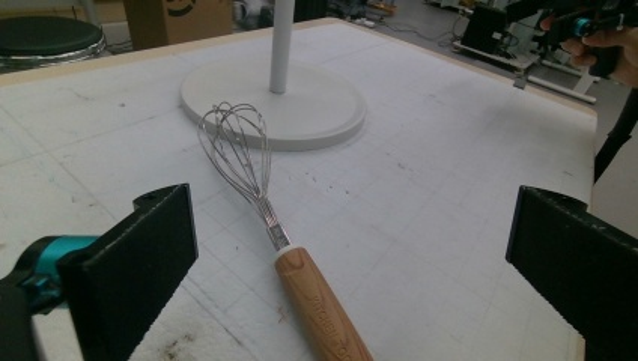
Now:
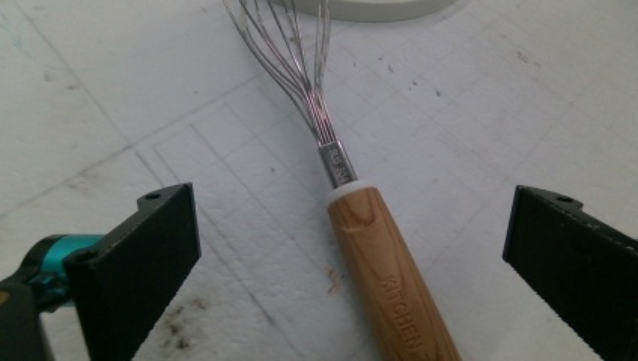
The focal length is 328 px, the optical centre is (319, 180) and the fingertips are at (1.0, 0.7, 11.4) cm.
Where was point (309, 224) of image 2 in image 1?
[263, 280]
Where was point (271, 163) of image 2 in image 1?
[235, 243]
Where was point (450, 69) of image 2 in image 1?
[354, 177]
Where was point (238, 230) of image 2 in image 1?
[214, 288]
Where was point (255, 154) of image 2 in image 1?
[224, 239]
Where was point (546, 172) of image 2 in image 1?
[421, 234]
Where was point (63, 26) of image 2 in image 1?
[85, 166]
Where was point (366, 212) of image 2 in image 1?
[298, 261]
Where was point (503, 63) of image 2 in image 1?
[388, 171]
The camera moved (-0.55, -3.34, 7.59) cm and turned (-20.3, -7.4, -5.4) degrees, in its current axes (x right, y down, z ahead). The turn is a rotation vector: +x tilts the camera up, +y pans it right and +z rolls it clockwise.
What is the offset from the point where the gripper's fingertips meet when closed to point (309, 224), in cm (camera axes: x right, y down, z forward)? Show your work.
Same point in image 1: (263, 280)
Lens distortion: small
Corrected for the turn = (263, 280) rotated by (20.3, 7.4, 5.4) degrees = (304, 157)
Shift in y = 157 - 224 = -67 px
Pixels from centre = 157 - 180 = -23 px
Depth = (focal length * move down - pixels from centre * move ahead) / shift = (328 * (-3.34) - (-23) * 7.59) / (-67) = (-1095.52 - (-174.57)) / (-67) = -920.95 / (-67) = 13.7 cm
Right of the camera = (x - centre x) * depth / focal length = (309 - 319) * 13.7 / 328 = -0.4 cm
Down from the camera = (y - centre y) * depth / focal length = (224 - 180) * 13.7 / 328 = 1.8 cm
Offset = (right, down, depth) - fingertips = (-0.4, 1.8, 13.7) - (1.0, 0.7, 11.4) = (-1.4, 1.1, 2.3) cm
If I closed now, would that point be between the fingertips? no
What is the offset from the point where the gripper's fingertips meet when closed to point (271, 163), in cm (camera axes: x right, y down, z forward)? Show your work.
Same point in image 1: (235, 243)
Lens distortion: small
Corrected for the turn = (235, 243) rotated by (20.3, 7.4, 5.4) degrees = (279, 119)
Shift in y = 119 - 163 = -44 px
Pixels from centre = 119 - 180 = -61 px
Depth = (focal length * move down - pixels from centre * move ahead) / shift = (328 * (-3.34) - (-61) * 7.59) / (-44) = (-1095.52 - (-462.99)) / (-44) = -632.53 / (-44) = 14.4 cm
Right of the camera = (x - centre x) * depth / focal length = (271 - 319) * 14.4 / 328 = -2.1 cm
Down from the camera = (y - centre y) * depth / focal length = (163 - 180) * 14.4 / 328 = -0.7 cm
Offset = (right, down, depth) - fingertips = (-2.1, -0.7, 14.4) - (1.0, 0.7, 11.4) = (-3.1, -1.4, 3.0) cm
If I closed now, would that point be between the fingertips? no
